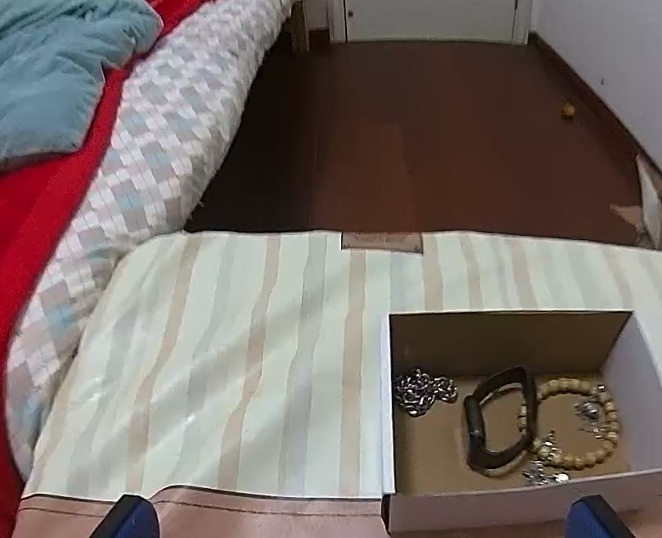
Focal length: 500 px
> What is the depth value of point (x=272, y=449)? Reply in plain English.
The depth of point (x=272, y=449) is 31.5 cm.
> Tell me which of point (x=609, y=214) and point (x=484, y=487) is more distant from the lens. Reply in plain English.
Between point (x=609, y=214) and point (x=484, y=487), the more distant from the lens is point (x=609, y=214).
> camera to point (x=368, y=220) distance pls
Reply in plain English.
In camera coordinates, point (x=368, y=220) has a depth of 120.8 cm.
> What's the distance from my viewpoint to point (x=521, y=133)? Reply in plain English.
Point (x=521, y=133) has a depth from the camera of 149.4 cm.
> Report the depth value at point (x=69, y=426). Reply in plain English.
Point (x=69, y=426) lies at roughly 33.9 cm from the camera.
